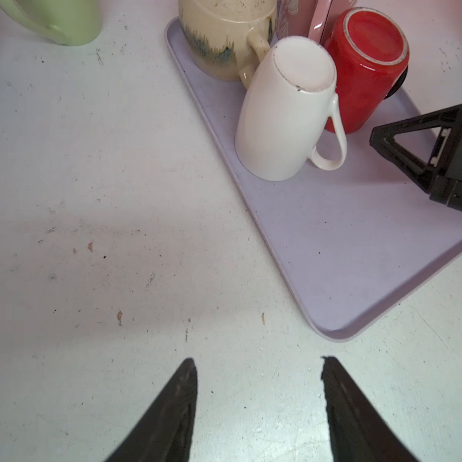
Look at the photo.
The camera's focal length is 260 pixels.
If a push sent the green mug located at <56, 19> sliding away from the pink mug located at <304, 14>, which direction would it head from the camera's viewpoint, left or right?
left

Sliding the cream mug located at <224, 35> straight sideways in the image until it meets the green mug located at <56, 19>, which direction would it travel: left or right?
left

Would it be false to say the pink mug located at <304, 14> is to the left of the cream mug located at <224, 35> from the camera's view?
yes

